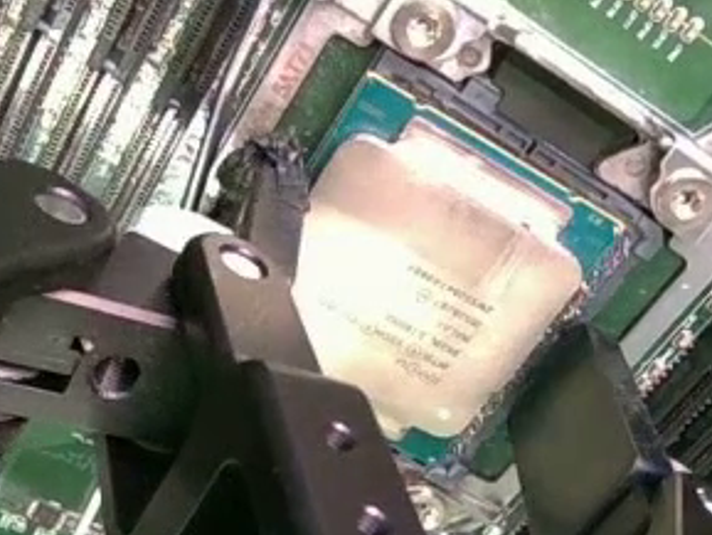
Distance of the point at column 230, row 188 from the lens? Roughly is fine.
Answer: 15 cm.
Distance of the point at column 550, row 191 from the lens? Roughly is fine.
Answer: 15 cm.
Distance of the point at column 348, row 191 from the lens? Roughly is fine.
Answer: 14 cm.
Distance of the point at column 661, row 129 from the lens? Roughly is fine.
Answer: 14 cm.
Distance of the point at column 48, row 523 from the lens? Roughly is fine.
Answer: 18 cm.
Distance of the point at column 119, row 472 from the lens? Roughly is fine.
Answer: 11 cm.
